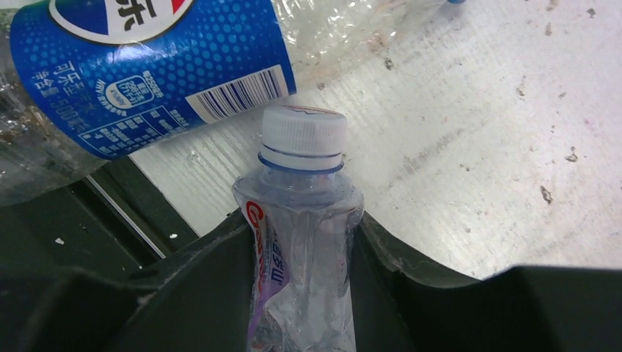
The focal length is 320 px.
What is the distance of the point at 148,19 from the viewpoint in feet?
0.302

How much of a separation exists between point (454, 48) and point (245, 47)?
109 millimetres

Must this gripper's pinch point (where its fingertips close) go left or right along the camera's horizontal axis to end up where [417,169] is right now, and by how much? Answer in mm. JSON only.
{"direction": "right", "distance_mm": 58}

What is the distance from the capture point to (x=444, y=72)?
156 millimetres

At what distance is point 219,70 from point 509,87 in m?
0.142

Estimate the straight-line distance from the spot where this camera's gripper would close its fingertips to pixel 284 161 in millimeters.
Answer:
35

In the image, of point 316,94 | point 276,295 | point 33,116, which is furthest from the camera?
point 316,94

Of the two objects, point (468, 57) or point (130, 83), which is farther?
point (468, 57)

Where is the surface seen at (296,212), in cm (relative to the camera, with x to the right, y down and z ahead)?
(-0.5, 1.4, 12.3)

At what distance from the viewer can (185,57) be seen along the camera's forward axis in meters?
0.095

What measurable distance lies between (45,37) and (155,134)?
1.57 inches

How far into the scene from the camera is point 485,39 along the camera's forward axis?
154 mm

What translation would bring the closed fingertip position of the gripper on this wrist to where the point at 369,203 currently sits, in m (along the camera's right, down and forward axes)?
(0.034, -0.004, 0.014)

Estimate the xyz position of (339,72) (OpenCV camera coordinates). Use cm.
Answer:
(1.5, -4.9, 15.3)

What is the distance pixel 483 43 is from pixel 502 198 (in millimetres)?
79

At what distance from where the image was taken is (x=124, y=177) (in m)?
0.156

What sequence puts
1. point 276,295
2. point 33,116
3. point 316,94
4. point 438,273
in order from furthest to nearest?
point 316,94
point 276,295
point 33,116
point 438,273

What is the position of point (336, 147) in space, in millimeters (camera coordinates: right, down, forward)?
(11, -11, 128)

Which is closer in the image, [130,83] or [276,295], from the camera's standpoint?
[130,83]

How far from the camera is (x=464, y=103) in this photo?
15.8cm

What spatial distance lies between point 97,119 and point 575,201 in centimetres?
22.4

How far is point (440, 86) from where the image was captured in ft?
0.513

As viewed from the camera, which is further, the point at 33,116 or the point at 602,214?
the point at 602,214

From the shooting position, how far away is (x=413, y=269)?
0.252ft

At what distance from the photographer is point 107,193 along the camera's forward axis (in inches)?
6.18

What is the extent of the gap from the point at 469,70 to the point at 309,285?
0.128 m

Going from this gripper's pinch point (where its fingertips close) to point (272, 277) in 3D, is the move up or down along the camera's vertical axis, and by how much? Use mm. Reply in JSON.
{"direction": "down", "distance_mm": 23}
